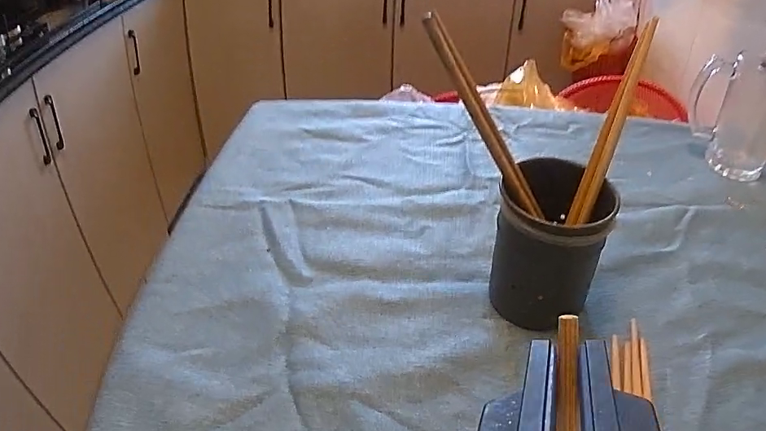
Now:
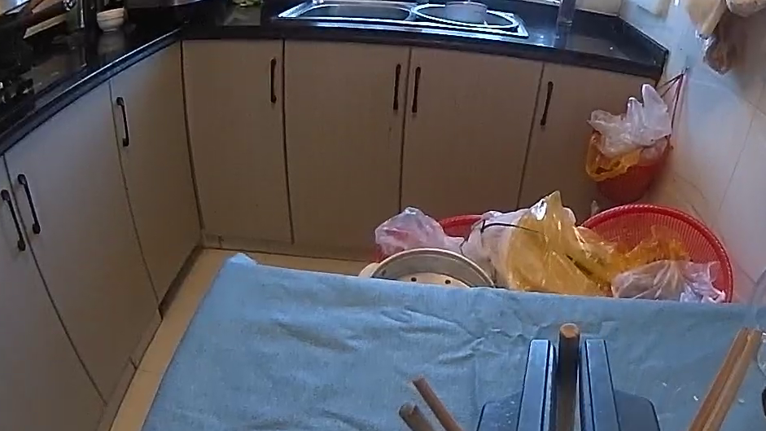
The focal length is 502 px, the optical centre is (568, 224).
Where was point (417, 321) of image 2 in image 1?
[418, 122]
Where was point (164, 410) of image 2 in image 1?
[209, 190]
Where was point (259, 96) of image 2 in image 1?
[257, 23]
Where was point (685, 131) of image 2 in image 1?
[649, 22]
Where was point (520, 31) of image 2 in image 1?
out of view
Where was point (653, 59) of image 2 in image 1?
out of view
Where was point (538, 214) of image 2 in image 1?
[516, 79]
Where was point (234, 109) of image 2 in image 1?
[234, 37]
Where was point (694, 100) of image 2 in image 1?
out of view
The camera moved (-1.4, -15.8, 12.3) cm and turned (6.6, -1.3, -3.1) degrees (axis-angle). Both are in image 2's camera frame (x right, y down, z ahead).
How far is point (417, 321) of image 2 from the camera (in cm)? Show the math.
Match in image 1: (418, 122)
Lens distortion: too large to triangulate
Estimated depth ≈ 46.6 cm
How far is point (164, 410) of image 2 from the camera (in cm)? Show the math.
Match in image 1: (209, 190)
Lens distortion: too large to triangulate
Estimated depth ≈ 28.9 cm
